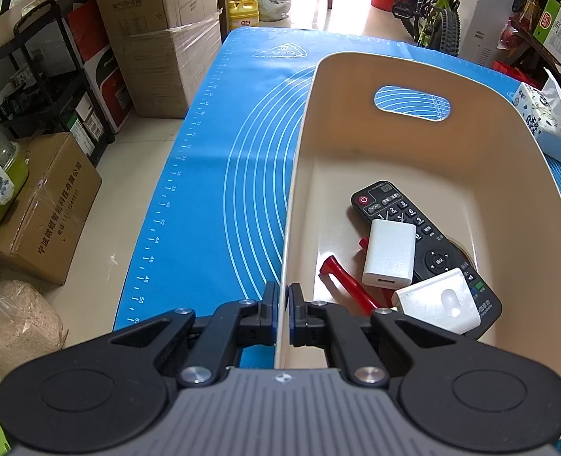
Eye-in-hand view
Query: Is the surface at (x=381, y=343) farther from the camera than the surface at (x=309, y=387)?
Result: Yes
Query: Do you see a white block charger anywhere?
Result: Yes
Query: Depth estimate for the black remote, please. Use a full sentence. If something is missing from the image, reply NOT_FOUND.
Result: The black remote lies at roughly 9.5 inches from the camera.
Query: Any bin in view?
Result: Yes
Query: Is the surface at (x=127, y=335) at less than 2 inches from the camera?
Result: No
